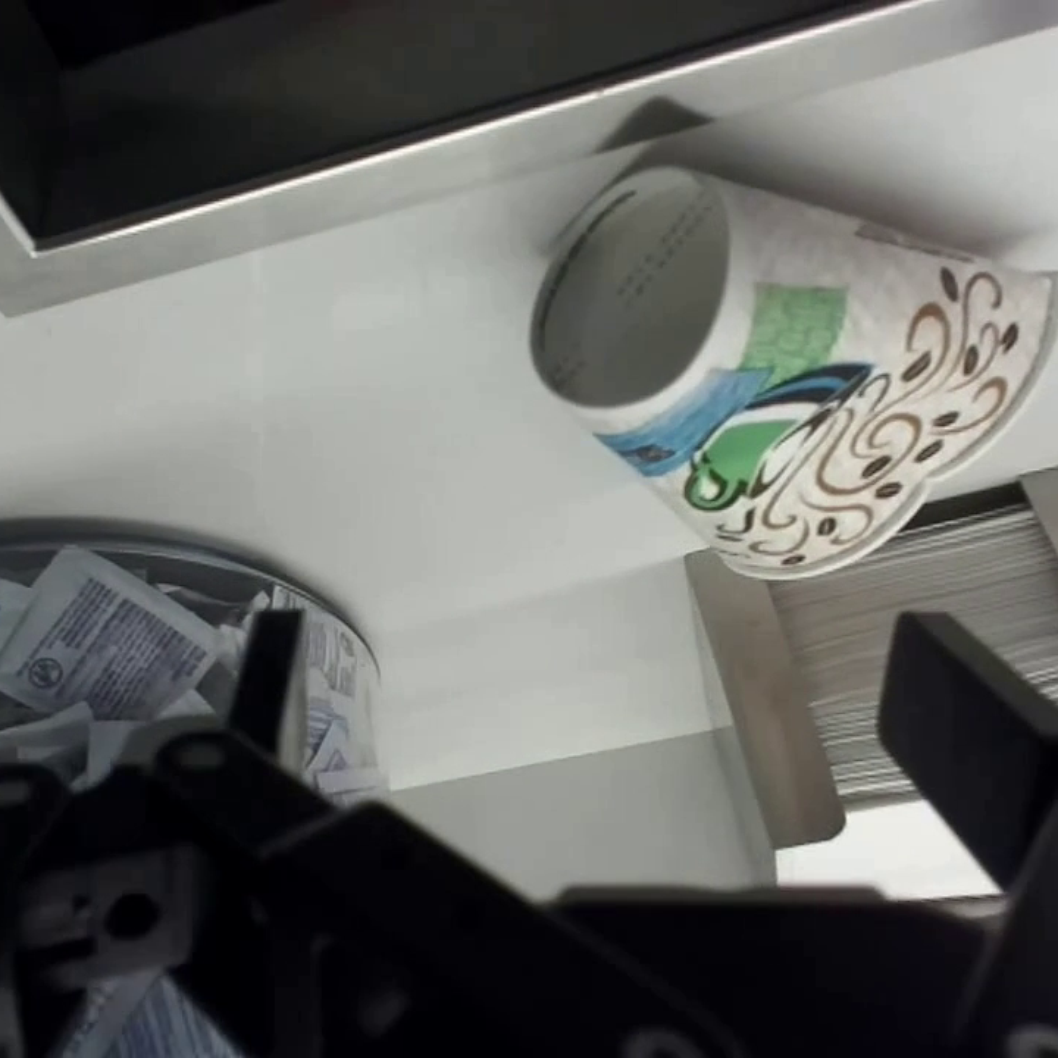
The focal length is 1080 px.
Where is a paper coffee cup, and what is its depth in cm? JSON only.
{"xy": [788, 354], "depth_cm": 23.0}
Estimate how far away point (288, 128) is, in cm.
25.6
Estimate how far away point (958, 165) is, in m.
0.261
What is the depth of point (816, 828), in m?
0.333
